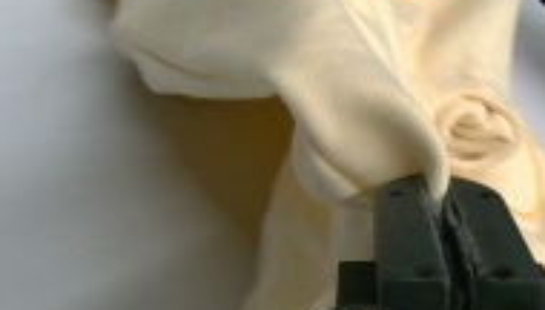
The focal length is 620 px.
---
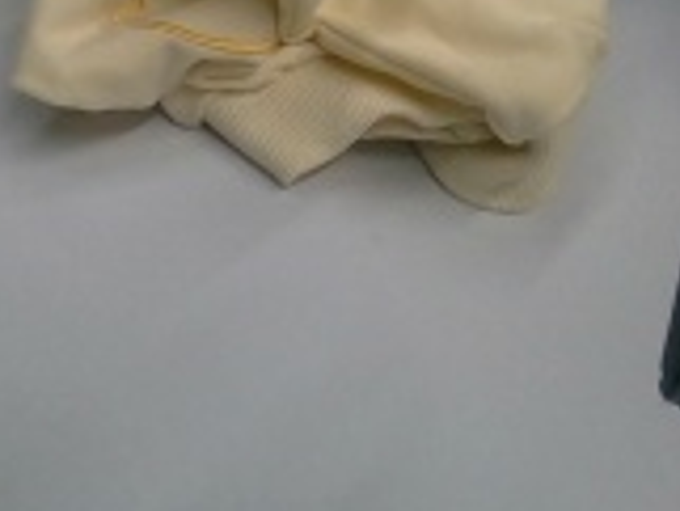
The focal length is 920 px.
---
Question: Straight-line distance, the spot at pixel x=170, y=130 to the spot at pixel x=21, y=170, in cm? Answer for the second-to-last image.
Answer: 5.0cm

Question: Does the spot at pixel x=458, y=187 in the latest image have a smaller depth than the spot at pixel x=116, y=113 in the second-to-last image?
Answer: No

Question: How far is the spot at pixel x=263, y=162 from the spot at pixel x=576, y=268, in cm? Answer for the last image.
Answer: 8.6cm

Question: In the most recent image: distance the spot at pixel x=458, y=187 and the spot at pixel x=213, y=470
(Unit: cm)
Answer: 11.8cm

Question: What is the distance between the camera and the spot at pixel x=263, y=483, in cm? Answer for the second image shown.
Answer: 18.7cm

